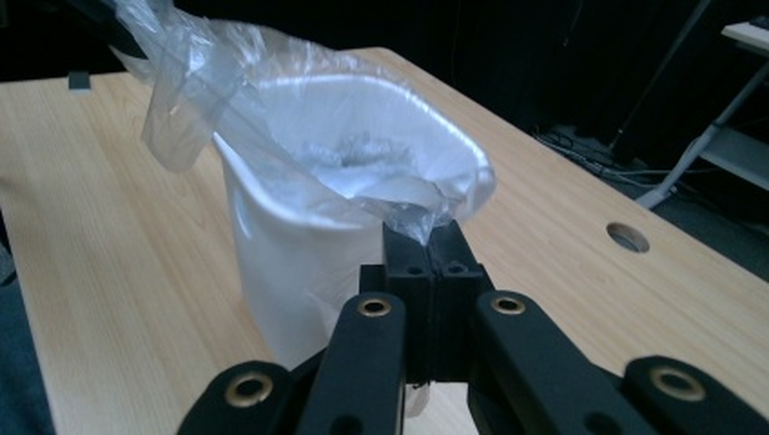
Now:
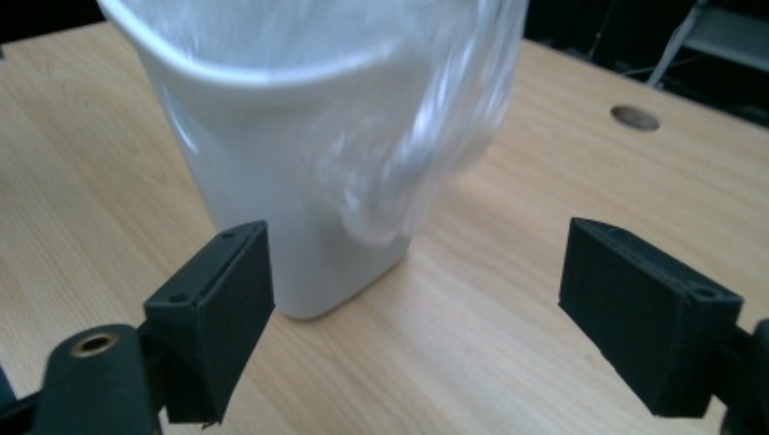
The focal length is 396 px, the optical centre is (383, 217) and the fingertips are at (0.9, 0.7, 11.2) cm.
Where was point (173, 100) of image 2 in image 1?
[242, 205]
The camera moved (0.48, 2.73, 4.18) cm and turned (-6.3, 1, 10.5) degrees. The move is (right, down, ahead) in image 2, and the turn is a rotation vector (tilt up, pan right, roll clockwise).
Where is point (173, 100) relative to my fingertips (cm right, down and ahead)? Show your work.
In image 1: (242, 205)
Lens distortion: small
Without the rotation = (242, 205) rotated by (6.3, -1, -10.5) degrees = (230, 188)
Parallax in y = 188 - 100 = 88 px
Pixels from centre = 188 - 217 = -29 px
Depth = (focal length × move down - pixels from centre × move ahead) / parallax = (396 × 2.73 - (-29) × 4.18) / 88 = (1081.08 - (-121.22)) / 88 = 1202.3 / 88 = 13.7 cm
Right of the camera = (x - centre x) × depth / focal length = (173 - 383) × 13.7 / 396 = -7.3 cm
Down from the camera = (y - centre y) × depth / focal length = (100 - 217) × 13.7 / 396 = -4.0 cm
Offset = (right, down, depth) - fingertips = (-7.3, -4.0, 13.7) - (0.9, 0.7, 11.2) = (-8.2, -4.7, 2.5) cm
Would the fingertips close on that exact spot? no
